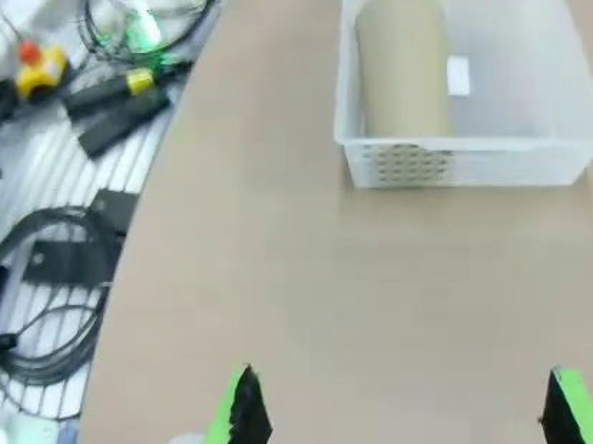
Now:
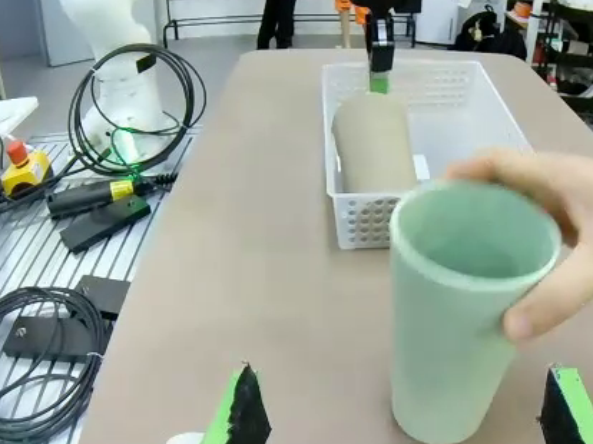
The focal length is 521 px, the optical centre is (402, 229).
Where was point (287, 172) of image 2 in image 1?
[306, 77]
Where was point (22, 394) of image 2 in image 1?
[42, 328]
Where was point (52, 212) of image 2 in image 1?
[69, 115]
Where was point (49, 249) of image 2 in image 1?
[67, 157]
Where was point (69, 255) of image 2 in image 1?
[87, 162]
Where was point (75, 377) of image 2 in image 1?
[92, 307]
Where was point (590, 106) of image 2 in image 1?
out of view
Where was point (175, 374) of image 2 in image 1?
[170, 350]
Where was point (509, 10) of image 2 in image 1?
out of view
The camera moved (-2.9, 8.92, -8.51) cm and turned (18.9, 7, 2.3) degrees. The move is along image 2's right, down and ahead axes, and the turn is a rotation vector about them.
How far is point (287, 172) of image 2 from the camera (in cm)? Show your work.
In image 1: (306, 77)
Lens distortion: too large to triangulate
Depth ≈ 61.0 cm
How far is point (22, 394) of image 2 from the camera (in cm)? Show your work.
In image 1: (42, 328)
Lens distortion: too large to triangulate
Depth ≈ 46.5 cm
